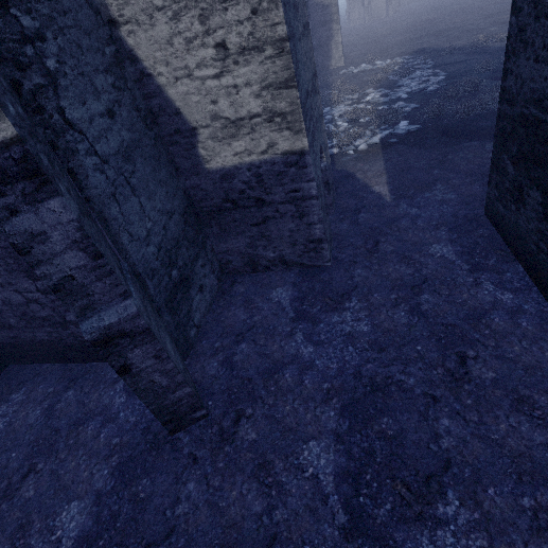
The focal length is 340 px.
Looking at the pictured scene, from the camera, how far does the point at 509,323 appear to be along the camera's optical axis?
5097mm

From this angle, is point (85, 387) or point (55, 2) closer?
point (55, 2)

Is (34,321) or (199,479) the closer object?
(199,479)

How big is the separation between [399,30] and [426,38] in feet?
39.7

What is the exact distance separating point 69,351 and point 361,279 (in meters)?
5.91

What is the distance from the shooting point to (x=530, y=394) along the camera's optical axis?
4.22 m

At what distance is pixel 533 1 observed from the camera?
4.64m

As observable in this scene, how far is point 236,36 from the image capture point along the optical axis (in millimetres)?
4959

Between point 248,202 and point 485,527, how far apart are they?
226 inches

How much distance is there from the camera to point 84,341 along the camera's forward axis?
6.31m

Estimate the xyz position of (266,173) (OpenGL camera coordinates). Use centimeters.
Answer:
(-14, 184, -622)

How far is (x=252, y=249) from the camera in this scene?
7.38 metres

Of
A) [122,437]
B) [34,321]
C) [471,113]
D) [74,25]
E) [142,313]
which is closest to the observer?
[142,313]

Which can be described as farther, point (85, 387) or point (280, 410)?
point (85, 387)

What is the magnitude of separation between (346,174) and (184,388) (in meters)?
8.58

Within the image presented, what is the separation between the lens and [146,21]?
5.02 meters

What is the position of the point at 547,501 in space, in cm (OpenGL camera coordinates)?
(274, -228, -339)

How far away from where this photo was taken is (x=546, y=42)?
14.5 feet

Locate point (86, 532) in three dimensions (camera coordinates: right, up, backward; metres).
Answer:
(-2.36, -3.26, -4.24)

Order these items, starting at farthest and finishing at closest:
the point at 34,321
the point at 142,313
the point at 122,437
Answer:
the point at 34,321 → the point at 122,437 → the point at 142,313

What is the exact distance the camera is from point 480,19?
1144 inches

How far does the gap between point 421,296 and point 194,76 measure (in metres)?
5.25

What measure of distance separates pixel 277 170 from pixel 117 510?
18.5ft
